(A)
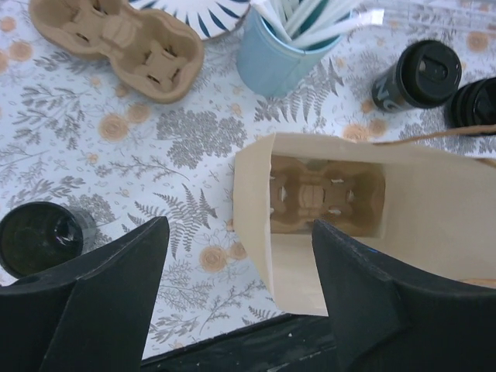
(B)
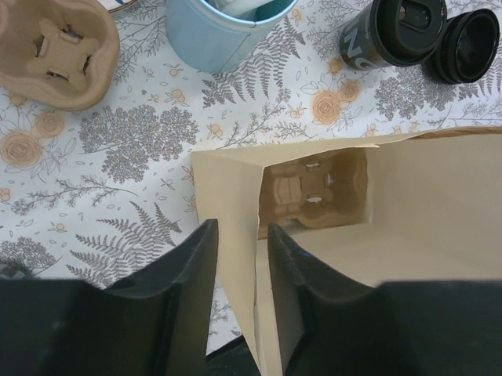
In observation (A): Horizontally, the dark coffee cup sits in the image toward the right.
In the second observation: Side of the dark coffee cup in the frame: right.
